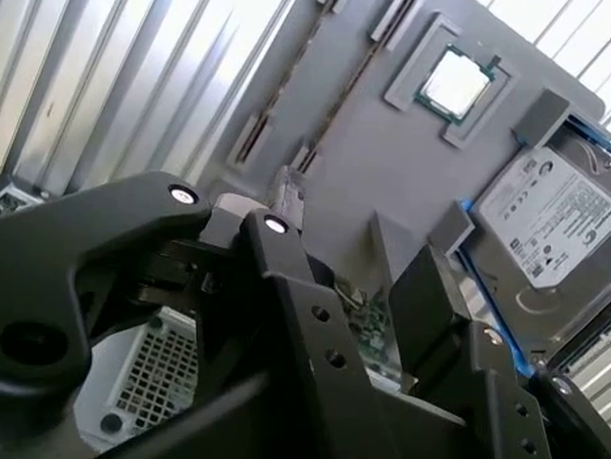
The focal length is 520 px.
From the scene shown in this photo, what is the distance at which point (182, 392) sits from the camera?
303 millimetres

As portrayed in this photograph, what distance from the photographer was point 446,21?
0.983ft

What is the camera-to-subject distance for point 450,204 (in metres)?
0.361

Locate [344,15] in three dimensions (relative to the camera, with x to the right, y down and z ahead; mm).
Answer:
(23, -126, 306)

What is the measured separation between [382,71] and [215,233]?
242 mm

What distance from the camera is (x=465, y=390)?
98mm

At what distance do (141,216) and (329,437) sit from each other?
0.051 m

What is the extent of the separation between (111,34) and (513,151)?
265mm

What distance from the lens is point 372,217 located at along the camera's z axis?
36.6 cm

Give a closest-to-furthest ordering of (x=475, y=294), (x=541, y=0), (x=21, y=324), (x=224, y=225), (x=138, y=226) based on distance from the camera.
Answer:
(x=21, y=324)
(x=138, y=226)
(x=224, y=225)
(x=541, y=0)
(x=475, y=294)

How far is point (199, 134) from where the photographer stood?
1.141ft

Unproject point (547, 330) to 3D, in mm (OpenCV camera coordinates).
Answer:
(119, 50, 245)

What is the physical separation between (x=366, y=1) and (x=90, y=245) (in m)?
0.269

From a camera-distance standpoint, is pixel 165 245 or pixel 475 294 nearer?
pixel 165 245

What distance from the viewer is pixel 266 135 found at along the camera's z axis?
334 millimetres

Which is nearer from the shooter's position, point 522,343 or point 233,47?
point 522,343

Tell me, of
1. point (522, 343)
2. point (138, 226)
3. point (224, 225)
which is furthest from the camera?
point (522, 343)

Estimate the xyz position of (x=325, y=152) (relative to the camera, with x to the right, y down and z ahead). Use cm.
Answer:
(1.3, -5.1, 34.5)

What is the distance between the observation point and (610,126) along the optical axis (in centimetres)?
34.2

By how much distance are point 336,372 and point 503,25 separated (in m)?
0.296

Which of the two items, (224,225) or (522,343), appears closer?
(224,225)

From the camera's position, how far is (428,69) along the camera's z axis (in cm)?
31.1

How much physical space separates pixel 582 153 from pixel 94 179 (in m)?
0.310
